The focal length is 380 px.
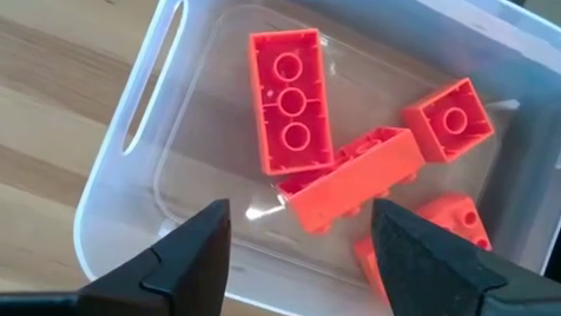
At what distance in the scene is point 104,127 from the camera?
7.41 inches

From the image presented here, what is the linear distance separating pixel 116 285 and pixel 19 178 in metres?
0.16

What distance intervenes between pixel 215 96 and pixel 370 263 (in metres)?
0.12

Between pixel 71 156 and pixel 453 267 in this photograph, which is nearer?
pixel 453 267

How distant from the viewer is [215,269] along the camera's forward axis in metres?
0.09

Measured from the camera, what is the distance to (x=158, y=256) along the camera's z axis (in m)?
0.07

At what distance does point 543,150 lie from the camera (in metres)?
0.22

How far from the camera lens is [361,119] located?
0.21 metres

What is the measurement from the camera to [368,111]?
21.0cm

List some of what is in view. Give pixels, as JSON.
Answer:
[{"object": "clear tray", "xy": [126, 191]}]

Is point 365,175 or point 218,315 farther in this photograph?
point 365,175

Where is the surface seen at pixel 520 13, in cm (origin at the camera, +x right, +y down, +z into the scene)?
(8.4, -5.0, 13.3)

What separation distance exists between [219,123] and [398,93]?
99 millimetres

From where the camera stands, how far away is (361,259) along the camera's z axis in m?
0.20

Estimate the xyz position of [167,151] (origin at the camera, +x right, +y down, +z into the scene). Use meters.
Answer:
(-0.058, -0.003, 0.195)

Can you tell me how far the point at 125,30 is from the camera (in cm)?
18.7

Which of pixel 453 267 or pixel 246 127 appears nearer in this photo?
pixel 453 267

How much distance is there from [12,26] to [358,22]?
0.17 metres
